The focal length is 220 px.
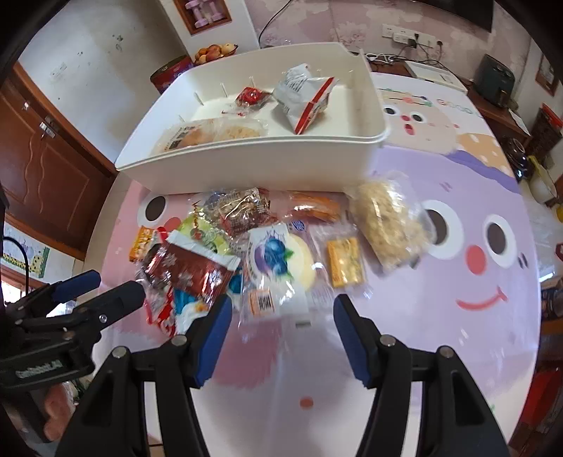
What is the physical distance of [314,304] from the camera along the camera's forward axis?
185 mm

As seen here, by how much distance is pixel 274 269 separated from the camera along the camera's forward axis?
160 millimetres

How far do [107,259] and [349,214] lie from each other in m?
0.363

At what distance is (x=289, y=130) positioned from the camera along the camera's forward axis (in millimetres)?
265

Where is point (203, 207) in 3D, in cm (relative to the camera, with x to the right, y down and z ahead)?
(-8.0, -3.5, 20.8)

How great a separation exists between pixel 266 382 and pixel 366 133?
278 mm

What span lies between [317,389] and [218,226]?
0.180 m

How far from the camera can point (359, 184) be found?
185 millimetres

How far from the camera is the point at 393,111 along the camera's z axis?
9.76 inches

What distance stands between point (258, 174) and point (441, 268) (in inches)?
7.97

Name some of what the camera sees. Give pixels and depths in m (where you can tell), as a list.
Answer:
- clear-wrapped blueberry cake (278, 260)
- glossy pink-and-lilac cartoon tablecloth (457, 246): 0.169 m

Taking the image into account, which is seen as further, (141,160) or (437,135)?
(437,135)

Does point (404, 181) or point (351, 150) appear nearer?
point (351, 150)

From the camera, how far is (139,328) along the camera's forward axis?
21.2 centimetres

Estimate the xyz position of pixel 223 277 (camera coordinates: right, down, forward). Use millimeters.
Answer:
(-49, 30, 175)

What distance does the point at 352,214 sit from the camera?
7.68 inches

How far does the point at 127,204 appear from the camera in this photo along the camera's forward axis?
296 mm

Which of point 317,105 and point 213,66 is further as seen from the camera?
point 213,66
